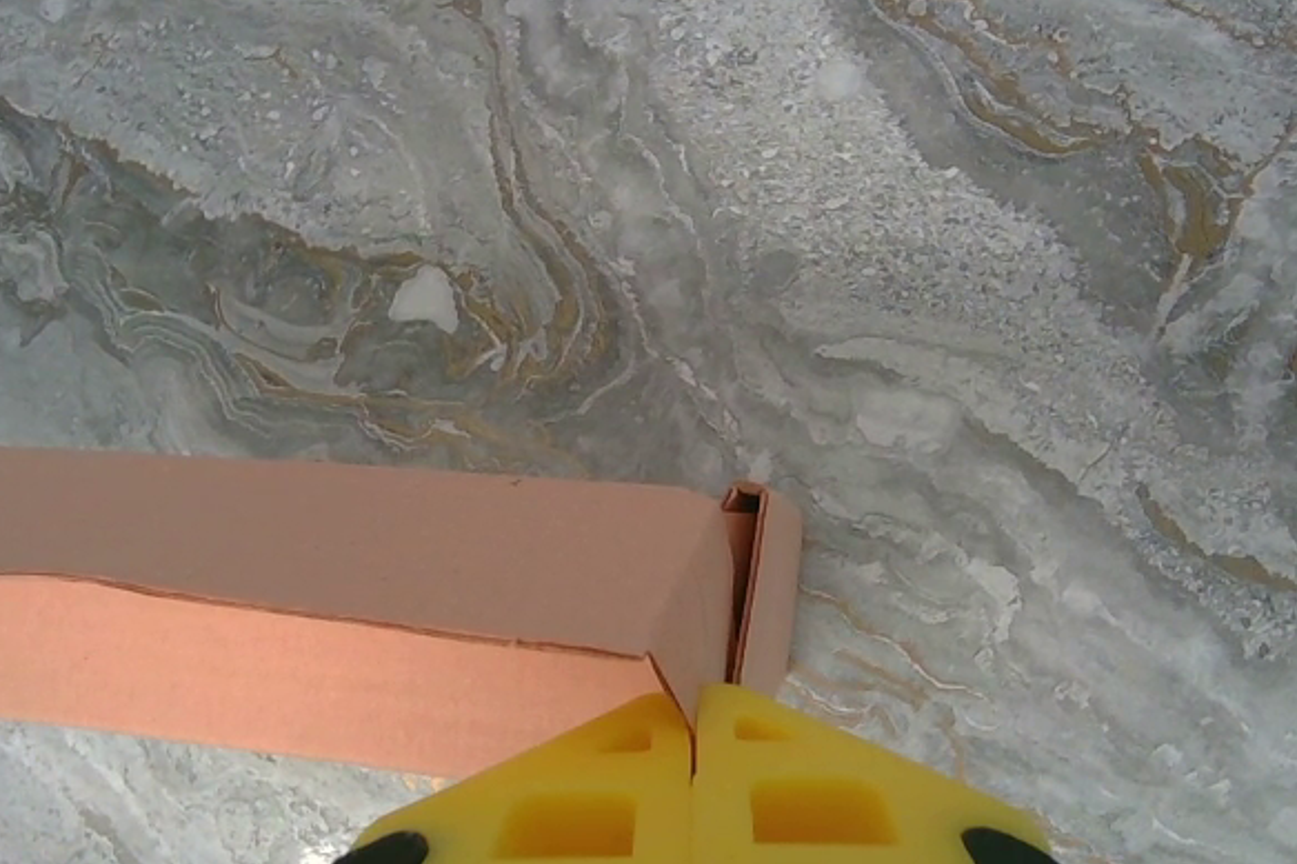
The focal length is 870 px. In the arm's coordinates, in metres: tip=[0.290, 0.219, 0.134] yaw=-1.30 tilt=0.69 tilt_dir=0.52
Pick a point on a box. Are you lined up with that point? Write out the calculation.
Box: at (549, 594)
Going straight down, the gripper lands at: (792, 664)
Offset right in the picture ≈ -0.016 m
Offset up in the picture ≈ 0.016 m
Picture right, in the arm's axes = (cos(yaw), sin(yaw)) = (cos(-1.30), sin(-1.30)) = (0.267, -0.964)
Picture up, in the arm's axes = (-sin(yaw), cos(yaw)) = (0.964, 0.267)
Move = offset right * picture right + offset up * picture up = -0.016 * (0.267, -0.964) + 0.016 * (0.964, 0.267) = (0.011, 0.020) m
New position = tip + move = (0.290, 0.219) + (0.011, 0.020) = (0.301, 0.239) m
Length of the move = sqrt(0.011^2 + 0.020^2) = 0.023 m
Lined up (within 0.02 m)? 0.023 >= 0.02, so no
